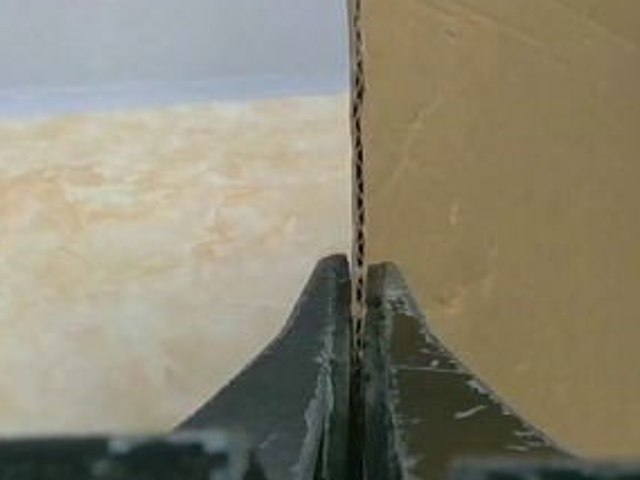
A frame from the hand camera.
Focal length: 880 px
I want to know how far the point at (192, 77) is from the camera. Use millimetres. 702
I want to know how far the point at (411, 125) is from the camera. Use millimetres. 187
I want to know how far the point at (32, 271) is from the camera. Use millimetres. 490
